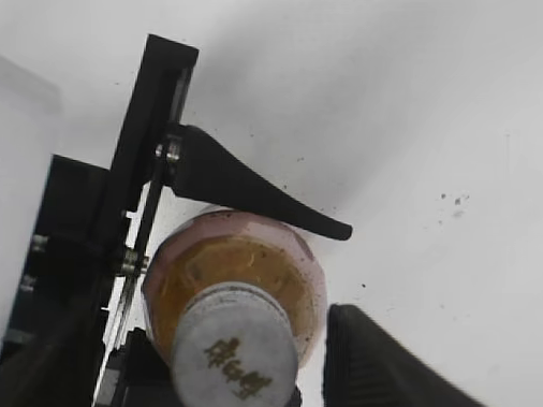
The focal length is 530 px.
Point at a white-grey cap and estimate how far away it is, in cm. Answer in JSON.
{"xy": [233, 359], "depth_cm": 12.5}
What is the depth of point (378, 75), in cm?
32.0
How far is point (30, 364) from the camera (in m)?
0.091
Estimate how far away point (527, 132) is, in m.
0.322
